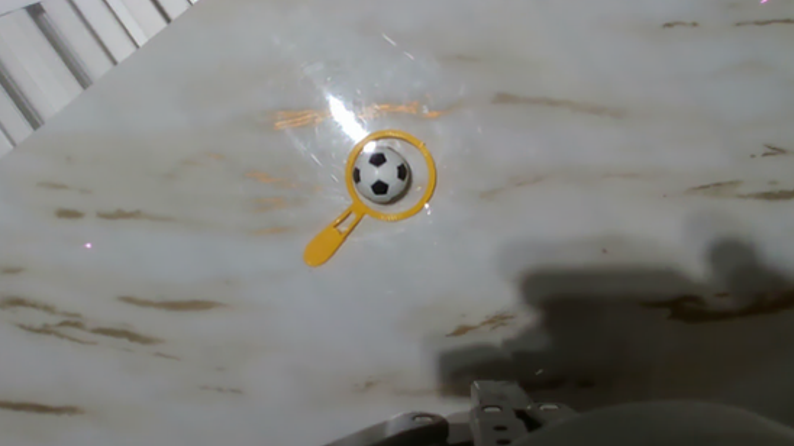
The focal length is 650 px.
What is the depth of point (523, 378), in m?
0.442
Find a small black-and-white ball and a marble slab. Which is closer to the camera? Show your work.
Small black-and-white ball: pixel (380, 171), depth ≈ 40.2 cm
Marble slab: pixel (145, 358), depth ≈ 45.5 cm
Compare the depths: 40.2 < 45.5
Answer: small black-and-white ball
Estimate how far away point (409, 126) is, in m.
0.432
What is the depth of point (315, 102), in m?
0.434
